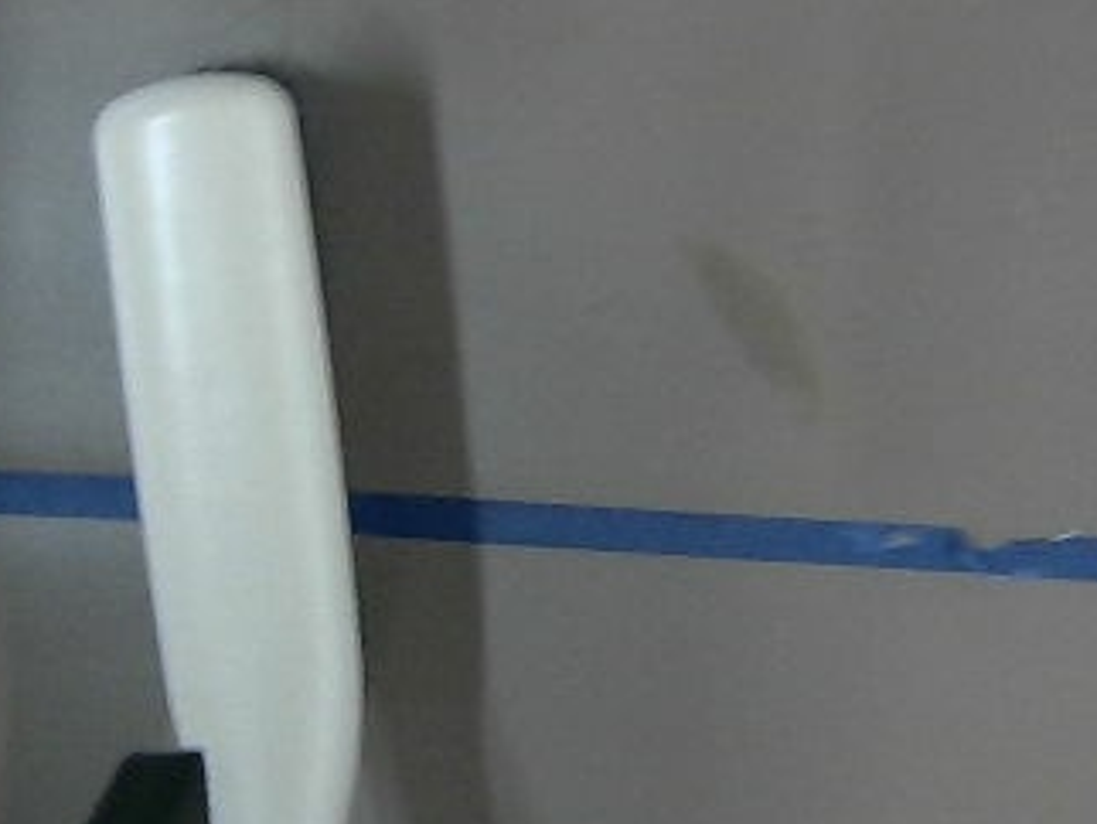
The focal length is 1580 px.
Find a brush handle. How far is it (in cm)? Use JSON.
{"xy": [199, 154], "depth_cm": 32.8}
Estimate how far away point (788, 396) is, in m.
0.382
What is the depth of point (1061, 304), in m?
0.380
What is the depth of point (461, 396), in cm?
38.3
